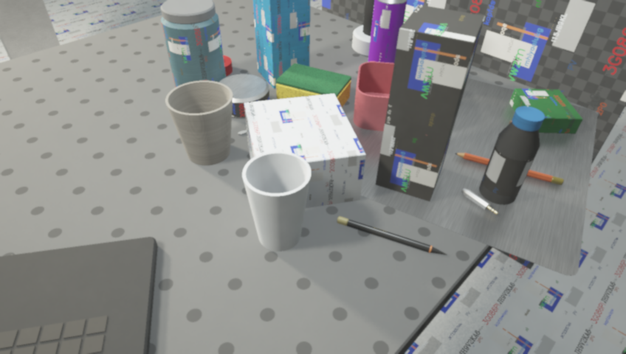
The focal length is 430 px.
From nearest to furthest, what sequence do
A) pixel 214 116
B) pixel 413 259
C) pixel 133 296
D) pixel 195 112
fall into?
pixel 133 296 → pixel 413 259 → pixel 214 116 → pixel 195 112

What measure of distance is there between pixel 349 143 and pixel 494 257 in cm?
99.4

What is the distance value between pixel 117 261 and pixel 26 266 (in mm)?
89

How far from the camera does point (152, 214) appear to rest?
0.514 metres

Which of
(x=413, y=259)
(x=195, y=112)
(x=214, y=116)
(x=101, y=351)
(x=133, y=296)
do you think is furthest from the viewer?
(x=195, y=112)

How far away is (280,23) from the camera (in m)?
0.673

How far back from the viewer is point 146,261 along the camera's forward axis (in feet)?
1.470

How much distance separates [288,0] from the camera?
0.656 metres

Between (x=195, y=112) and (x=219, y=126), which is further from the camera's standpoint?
(x=195, y=112)

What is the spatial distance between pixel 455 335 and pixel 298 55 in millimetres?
826

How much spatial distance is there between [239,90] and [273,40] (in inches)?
3.86

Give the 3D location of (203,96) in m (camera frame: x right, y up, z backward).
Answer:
(-0.149, 0.109, -0.587)

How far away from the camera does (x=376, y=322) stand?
1.359 feet

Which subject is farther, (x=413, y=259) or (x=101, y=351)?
(x=413, y=259)

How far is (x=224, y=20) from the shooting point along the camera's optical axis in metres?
0.961

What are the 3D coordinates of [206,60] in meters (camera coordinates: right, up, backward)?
(-0.162, 0.177, -0.657)

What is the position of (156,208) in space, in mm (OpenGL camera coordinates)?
(-188, -38, -522)

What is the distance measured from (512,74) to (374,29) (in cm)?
48.3

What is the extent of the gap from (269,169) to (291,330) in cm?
16.5

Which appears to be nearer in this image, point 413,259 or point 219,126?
point 413,259

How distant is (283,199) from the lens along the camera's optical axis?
0.412 metres

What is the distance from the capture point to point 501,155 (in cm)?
50.1

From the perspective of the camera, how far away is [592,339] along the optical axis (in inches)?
43.95
